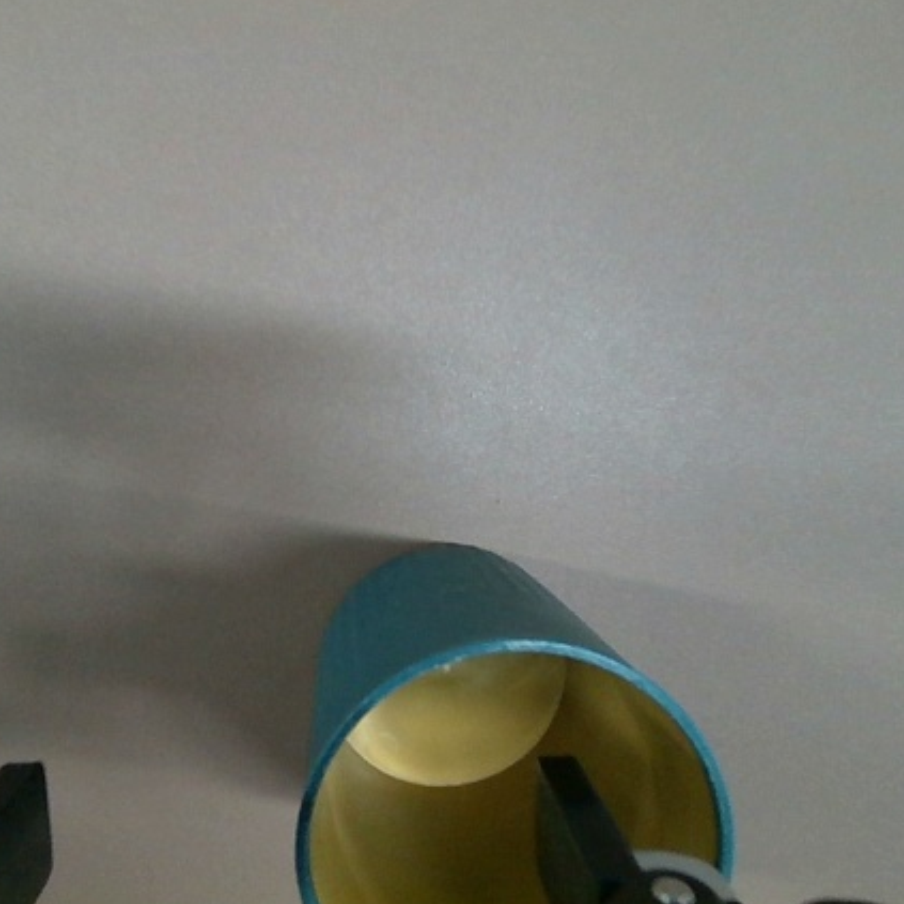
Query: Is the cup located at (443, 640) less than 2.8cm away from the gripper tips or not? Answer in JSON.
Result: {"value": false}
